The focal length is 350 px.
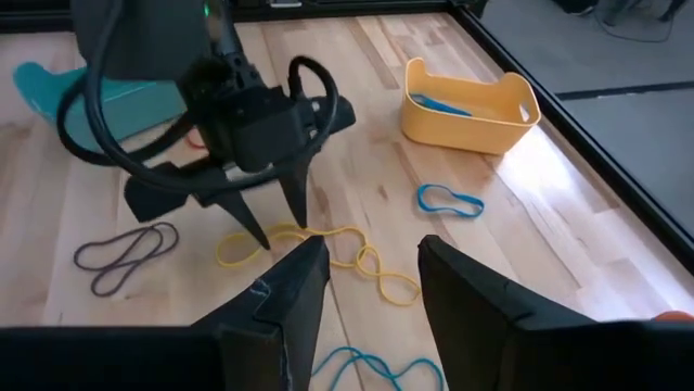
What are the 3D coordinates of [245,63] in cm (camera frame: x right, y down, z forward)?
(-7.1, -9.2, 25.1)

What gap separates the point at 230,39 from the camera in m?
0.243

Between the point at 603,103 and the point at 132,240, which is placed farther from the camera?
the point at 603,103

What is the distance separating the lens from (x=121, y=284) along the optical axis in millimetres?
290

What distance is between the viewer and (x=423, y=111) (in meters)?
0.382

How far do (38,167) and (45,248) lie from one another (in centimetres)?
10.0

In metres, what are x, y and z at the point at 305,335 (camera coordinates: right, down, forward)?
(-0.008, 0.030, 0.073)

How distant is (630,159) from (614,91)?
0.638 metres

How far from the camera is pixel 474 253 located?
34.5cm

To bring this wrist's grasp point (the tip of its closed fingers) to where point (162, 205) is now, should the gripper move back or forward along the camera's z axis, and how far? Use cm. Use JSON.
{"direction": "forward", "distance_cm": 13.0}

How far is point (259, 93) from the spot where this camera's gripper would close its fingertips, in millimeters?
172

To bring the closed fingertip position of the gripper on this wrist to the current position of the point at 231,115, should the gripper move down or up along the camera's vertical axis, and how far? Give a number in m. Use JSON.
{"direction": "up", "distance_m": 0.067}

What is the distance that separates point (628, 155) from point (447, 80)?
1.918 metres

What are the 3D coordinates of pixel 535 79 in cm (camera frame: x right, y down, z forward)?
(28.0, -16.6, 51.7)

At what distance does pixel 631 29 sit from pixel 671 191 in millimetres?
1799

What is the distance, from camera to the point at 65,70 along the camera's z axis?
0.445 metres

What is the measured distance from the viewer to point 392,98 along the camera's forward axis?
18.88 inches

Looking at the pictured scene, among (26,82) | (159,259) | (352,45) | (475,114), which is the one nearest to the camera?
(159,259)

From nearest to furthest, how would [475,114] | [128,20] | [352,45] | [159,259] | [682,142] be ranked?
[128,20]
[159,259]
[475,114]
[352,45]
[682,142]

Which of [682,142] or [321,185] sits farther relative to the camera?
[682,142]

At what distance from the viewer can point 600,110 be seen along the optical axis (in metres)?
2.049

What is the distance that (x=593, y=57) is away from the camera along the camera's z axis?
243.4 centimetres

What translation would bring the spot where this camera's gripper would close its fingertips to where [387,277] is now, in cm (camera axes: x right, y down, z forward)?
(2.8, 5.9, 21.1)

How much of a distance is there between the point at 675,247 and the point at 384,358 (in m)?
0.337

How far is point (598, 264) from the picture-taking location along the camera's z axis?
1.154 feet

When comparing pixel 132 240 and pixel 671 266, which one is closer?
pixel 132 240

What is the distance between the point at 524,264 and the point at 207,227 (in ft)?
1.008
